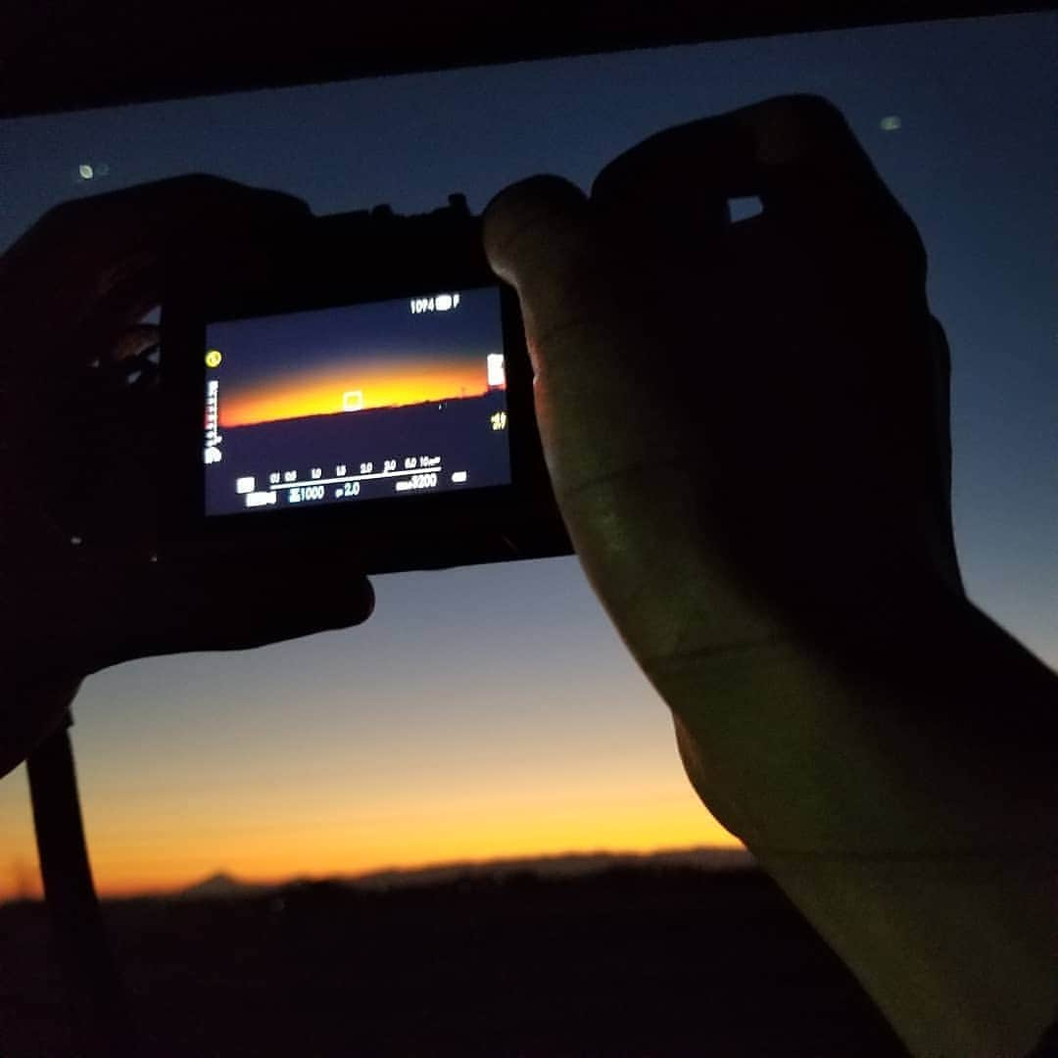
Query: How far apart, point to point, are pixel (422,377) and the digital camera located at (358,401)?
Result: 1.5cm
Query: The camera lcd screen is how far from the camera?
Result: 33.3cm
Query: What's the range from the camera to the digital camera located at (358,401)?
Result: 33.3cm
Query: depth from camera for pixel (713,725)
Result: 28.1cm
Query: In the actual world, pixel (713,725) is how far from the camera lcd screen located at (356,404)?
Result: 10.5cm
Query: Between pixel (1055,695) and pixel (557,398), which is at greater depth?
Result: pixel (557,398)
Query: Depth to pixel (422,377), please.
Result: 32.8cm
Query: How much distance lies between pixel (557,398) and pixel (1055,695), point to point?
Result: 10.6cm
